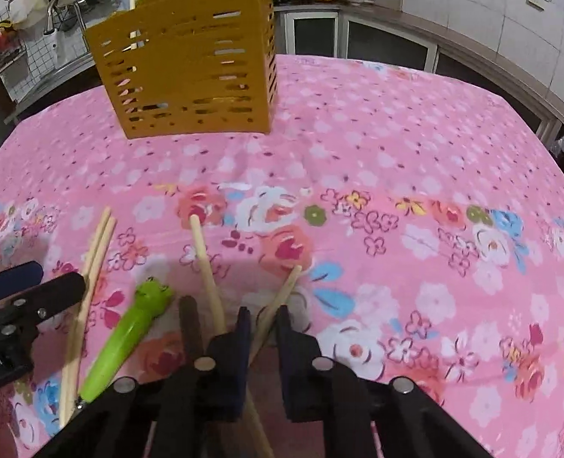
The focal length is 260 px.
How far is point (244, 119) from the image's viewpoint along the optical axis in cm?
20.9

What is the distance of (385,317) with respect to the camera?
0.405 feet

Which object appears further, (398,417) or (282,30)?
(282,30)

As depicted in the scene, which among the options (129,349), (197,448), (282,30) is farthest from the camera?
(282,30)

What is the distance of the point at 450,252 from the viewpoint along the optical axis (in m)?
0.14

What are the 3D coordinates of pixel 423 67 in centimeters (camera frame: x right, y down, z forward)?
(57.1, -64.3, 79.1)

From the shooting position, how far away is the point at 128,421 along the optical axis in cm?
4.8

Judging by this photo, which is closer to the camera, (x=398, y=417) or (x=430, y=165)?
(x=398, y=417)

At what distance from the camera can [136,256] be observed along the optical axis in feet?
0.48

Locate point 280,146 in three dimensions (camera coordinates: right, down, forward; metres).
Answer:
(-0.001, -0.065, 0.202)

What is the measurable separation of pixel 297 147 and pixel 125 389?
19.0cm

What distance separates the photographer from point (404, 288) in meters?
0.13

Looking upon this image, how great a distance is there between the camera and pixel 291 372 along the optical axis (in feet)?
0.25

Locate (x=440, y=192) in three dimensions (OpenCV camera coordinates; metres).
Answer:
(0.120, -0.029, 0.173)

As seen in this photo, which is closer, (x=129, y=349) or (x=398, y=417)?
(x=398, y=417)

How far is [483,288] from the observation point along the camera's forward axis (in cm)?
12.8

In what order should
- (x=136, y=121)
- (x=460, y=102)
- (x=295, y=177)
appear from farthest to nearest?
(x=460, y=102) → (x=136, y=121) → (x=295, y=177)

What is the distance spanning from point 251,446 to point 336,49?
4.865ft

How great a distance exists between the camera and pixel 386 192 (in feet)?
0.56

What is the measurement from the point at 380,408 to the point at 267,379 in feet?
0.20

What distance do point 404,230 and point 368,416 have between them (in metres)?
0.12

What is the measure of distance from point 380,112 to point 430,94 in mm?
127

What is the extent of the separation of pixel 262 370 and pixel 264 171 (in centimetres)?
13.0
